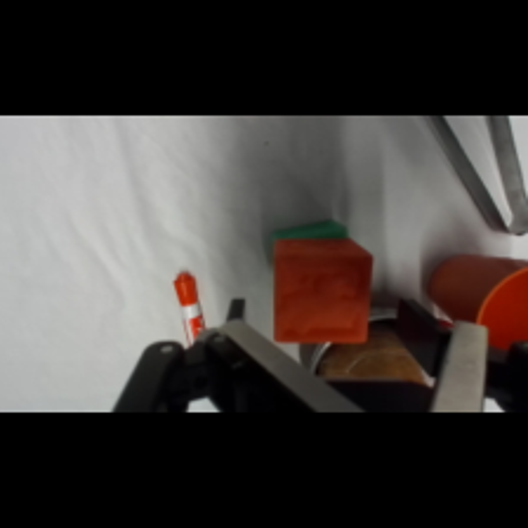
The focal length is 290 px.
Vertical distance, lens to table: 0.26 m
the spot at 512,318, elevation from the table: 0.03 m
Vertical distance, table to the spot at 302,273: 0.10 m
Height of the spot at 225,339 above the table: 0.16 m
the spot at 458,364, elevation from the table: 0.18 m
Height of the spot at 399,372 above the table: 0.07 m
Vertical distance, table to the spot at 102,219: 0.00 m
